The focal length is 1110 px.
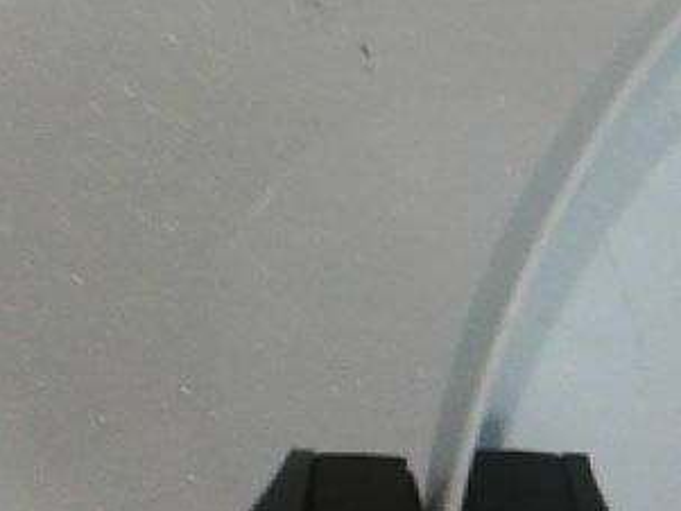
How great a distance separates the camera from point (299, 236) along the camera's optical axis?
238 millimetres

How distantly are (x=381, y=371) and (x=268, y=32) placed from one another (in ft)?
0.250

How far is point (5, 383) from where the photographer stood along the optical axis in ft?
0.743

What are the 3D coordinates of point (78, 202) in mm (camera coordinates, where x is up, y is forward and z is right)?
(11, 230, -53)

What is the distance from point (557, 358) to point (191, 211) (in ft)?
0.382

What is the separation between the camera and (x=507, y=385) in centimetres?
13.4

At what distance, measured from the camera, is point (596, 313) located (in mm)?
136

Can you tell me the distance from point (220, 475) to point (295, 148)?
0.071 metres

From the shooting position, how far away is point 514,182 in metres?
0.247

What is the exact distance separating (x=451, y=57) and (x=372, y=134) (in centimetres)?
2.5

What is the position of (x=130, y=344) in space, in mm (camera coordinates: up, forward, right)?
(-18, 231, -43)

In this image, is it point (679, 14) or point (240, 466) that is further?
point (240, 466)

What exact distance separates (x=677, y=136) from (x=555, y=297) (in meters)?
0.025

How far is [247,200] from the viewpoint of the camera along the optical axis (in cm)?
23.6

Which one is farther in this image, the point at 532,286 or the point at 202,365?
the point at 202,365

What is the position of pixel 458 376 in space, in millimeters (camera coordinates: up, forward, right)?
(-19, 172, 18)

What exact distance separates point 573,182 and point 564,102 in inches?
4.83

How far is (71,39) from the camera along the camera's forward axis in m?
0.230

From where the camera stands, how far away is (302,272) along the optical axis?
0.238 meters

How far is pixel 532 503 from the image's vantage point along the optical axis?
0.103 metres

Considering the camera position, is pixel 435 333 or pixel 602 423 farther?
pixel 435 333
